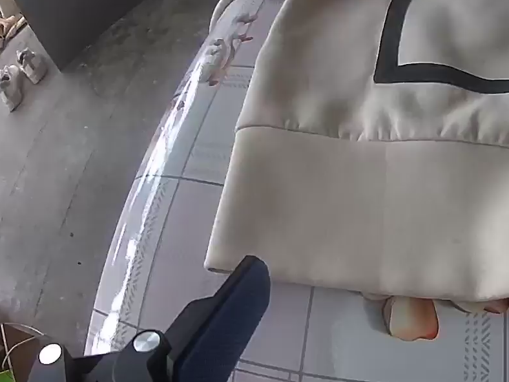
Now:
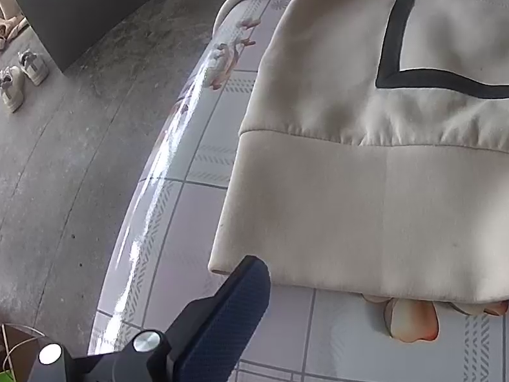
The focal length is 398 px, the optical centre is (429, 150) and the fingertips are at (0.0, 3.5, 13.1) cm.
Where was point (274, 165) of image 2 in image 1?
[271, 161]
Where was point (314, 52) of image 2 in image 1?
[312, 47]
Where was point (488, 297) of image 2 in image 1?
[489, 295]
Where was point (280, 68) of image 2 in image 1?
[277, 63]
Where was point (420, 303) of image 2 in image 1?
[419, 301]
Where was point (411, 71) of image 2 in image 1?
[410, 65]
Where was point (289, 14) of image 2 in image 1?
[286, 9]
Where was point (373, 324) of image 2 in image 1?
[372, 323]
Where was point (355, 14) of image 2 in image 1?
[353, 9]
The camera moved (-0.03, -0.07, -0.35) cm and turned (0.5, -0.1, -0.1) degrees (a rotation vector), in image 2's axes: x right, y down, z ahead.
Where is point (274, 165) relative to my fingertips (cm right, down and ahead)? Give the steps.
Match in image 1: (271, 161)
Lens distortion: small
With the camera's turn undone = (271, 161) rotated by (-0.5, 0.1, 0.1) degrees = (272, 164)
Parallax in x = 272 - 274 = -2 px, too small to triangulate
Estimated depth: about 22.0 cm
Right of the camera: about -9.1 cm
Down from the camera: about 0.9 cm
Offset = (right, down, depth) - fingertips = (-9.1, 0.9, 22.0) - (0.0, 3.5, 13.1) = (-9.1, -2.6, 8.9) cm
Between the fingers? no
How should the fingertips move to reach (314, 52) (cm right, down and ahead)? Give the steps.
Match in image 1: (312, 47)
Lens distortion: small
With the camera's turn undone = (312, 47) rotated by (-0.5, 0.1, 0.1) degrees = (313, 51)
Parallax in x = 313 - 314 = -1 px, too small to triangulate
Estimated depth: about 27.8 cm
Right of the camera: about -8.5 cm
Down from the camera: about -7.2 cm
Offset = (right, down, depth) - fingertips = (-8.5, -7.2, 27.8) - (0.0, 3.5, 13.1) = (-8.5, -10.7, 14.7) cm
Between the fingers? no
